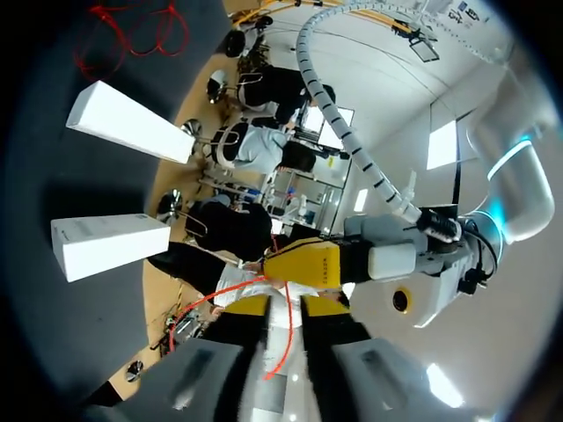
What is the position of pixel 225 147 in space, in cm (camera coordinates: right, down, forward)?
(-43.3, -48.3, 121.0)

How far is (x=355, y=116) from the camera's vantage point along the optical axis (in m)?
3.267

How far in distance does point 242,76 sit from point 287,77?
1.303 feet

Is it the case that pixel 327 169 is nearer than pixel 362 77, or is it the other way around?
pixel 362 77

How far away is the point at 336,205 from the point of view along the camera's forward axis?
5.611 metres

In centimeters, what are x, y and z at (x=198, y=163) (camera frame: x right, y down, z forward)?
(-94.5, -54.8, 177.9)

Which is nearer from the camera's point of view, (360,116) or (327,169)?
(360,116)

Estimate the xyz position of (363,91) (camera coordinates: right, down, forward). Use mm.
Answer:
(1285, -2049, 2387)

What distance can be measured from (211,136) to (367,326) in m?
3.216

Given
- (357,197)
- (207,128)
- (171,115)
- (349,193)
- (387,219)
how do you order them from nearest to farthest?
(387,219) → (171,115) → (207,128) → (357,197) → (349,193)

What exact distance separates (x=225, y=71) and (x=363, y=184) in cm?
402.7

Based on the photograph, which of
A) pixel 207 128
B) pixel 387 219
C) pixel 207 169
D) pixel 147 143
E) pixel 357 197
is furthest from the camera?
pixel 357 197

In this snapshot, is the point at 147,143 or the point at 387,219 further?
the point at 147,143

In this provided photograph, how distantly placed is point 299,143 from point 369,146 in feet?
13.509

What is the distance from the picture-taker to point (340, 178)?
5.468 metres

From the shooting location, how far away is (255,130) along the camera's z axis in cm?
119.1

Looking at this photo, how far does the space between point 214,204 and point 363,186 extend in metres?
3.931

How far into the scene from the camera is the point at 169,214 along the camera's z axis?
150.3cm

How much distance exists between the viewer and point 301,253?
10.9cm

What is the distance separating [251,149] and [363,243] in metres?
1.196

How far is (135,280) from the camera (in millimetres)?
377

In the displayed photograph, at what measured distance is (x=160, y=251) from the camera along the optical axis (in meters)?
0.351

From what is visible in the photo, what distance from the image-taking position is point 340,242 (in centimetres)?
11.3
